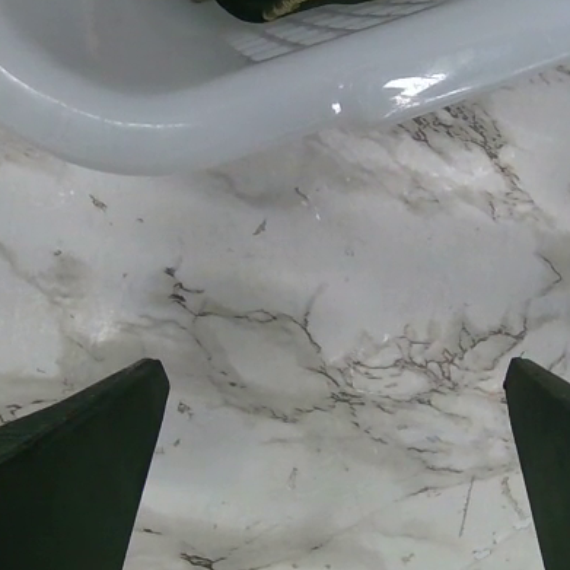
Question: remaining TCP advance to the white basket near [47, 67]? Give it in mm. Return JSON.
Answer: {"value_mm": 11}

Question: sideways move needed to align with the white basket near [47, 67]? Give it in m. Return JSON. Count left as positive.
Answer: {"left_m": 0.047}

